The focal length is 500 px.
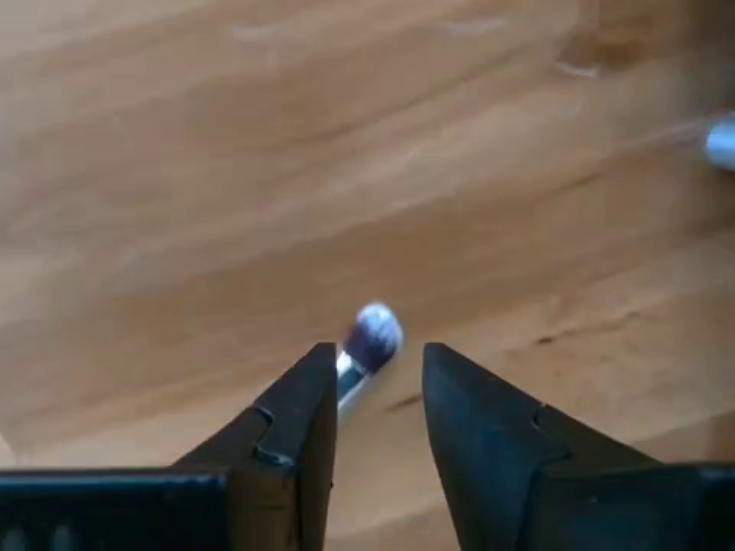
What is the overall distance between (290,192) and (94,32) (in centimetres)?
5.0

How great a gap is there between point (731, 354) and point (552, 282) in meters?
0.067

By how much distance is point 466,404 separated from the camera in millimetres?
80

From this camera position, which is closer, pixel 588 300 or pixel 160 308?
pixel 160 308

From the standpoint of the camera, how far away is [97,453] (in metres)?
0.128

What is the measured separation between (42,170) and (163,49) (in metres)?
0.037

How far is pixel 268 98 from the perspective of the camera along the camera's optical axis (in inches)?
4.17

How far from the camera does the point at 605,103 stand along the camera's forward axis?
0.120 meters

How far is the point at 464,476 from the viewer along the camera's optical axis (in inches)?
3.22

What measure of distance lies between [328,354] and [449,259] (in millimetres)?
46

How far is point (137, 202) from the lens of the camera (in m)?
0.108

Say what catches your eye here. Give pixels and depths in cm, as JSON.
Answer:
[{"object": "brush", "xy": [366, 340], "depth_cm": 12.8}]

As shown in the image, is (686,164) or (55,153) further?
(686,164)

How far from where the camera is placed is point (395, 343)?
13.1 centimetres

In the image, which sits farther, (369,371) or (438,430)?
(369,371)

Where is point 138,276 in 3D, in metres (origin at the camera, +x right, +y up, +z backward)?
(-0.054, 0.000, -0.114)

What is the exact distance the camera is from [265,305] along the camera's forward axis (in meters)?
0.122

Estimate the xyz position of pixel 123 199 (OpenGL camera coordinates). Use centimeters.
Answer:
(-5.4, 1.7, -10.7)
